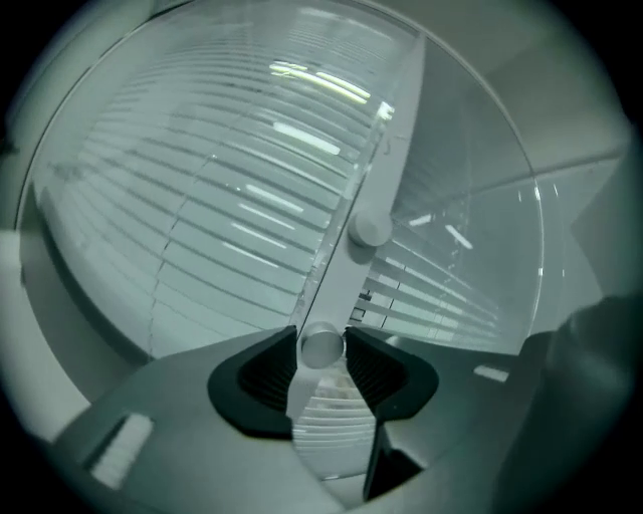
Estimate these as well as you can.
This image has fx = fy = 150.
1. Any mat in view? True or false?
False
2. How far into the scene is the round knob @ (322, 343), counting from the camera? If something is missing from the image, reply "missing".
About 9.6 centimeters
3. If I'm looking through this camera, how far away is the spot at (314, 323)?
About 10.4 centimeters
